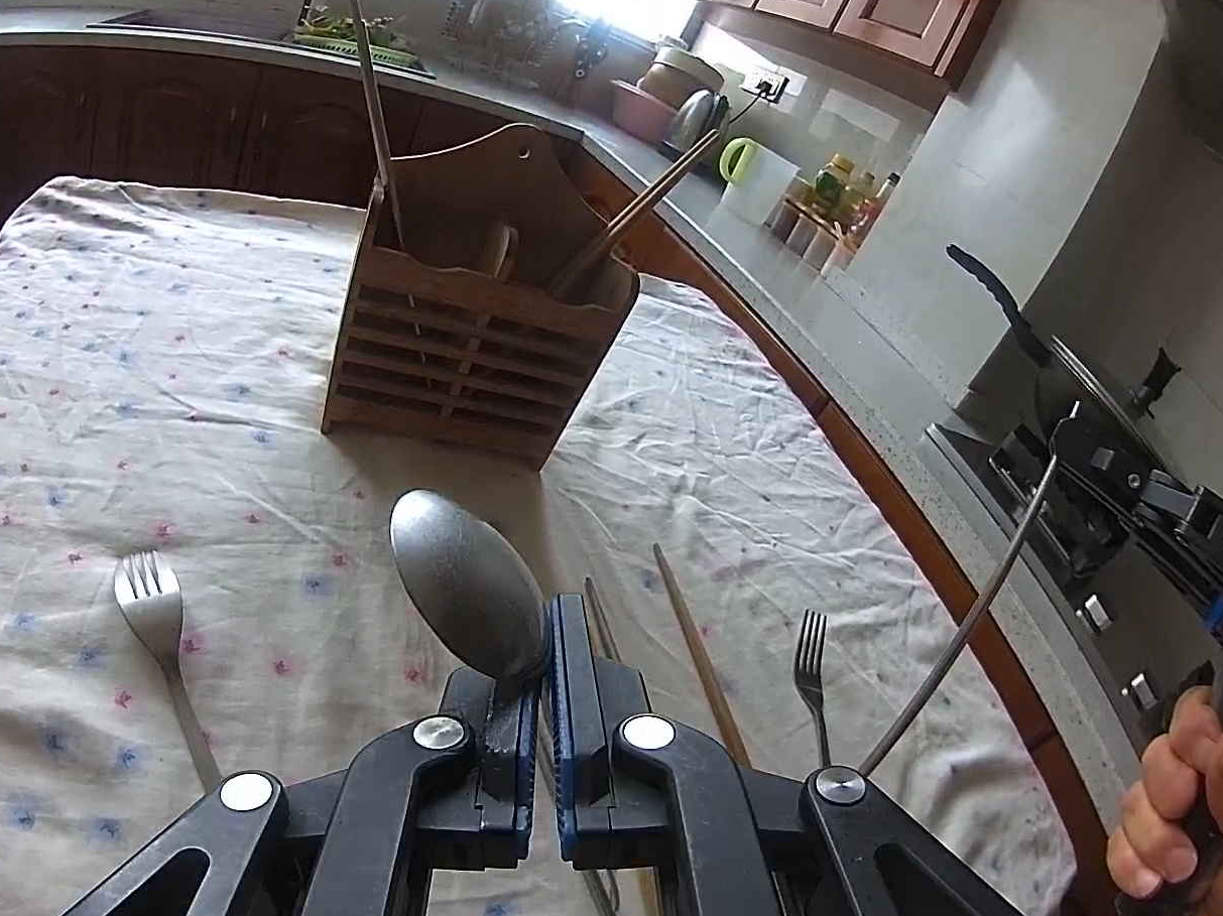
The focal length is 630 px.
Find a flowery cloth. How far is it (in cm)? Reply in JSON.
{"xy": [82, 418], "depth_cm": 26.9}
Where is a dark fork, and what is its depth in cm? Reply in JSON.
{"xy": [810, 646], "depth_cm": 35.8}
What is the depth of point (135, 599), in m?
0.21
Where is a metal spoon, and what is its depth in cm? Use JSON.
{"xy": [463, 573], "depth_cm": 9.0}
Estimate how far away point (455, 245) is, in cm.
33.9
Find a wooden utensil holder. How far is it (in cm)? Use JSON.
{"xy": [452, 355], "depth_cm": 32.6}
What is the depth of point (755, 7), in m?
1.14
